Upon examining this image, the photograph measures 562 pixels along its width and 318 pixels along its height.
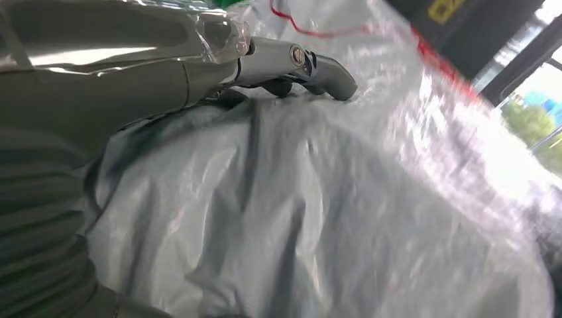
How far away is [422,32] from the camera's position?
12.64 inches
